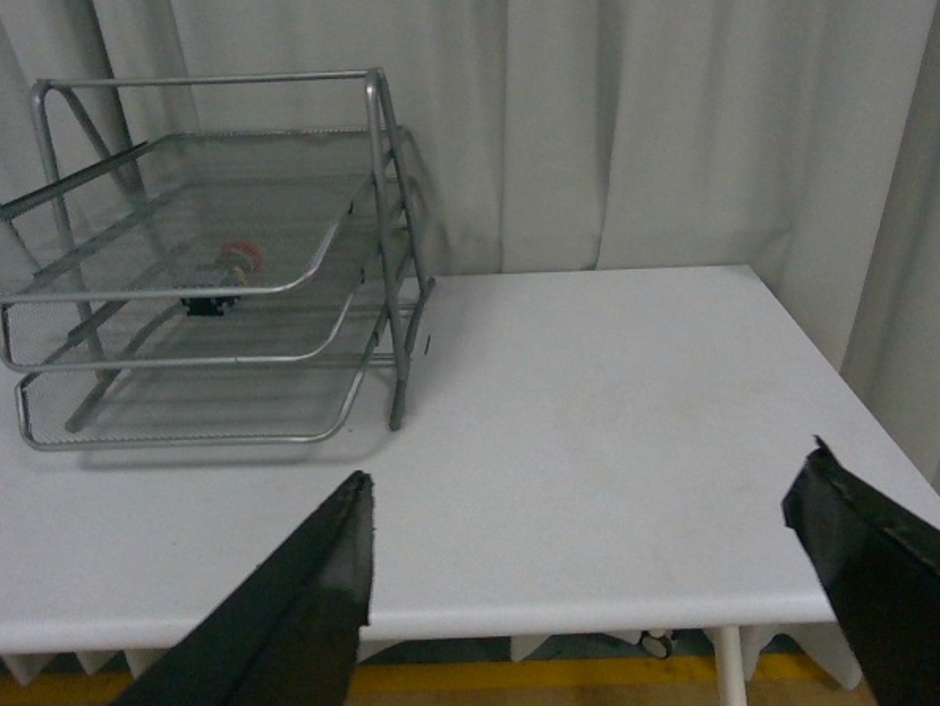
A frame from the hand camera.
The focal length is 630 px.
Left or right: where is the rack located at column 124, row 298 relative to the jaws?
Left

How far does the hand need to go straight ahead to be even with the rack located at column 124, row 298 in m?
0.266 m

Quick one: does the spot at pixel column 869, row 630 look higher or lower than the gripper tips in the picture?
Lower

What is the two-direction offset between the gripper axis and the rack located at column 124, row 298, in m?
Left: 0.244 m, down: 0.104 m

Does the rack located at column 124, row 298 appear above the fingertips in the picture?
Yes

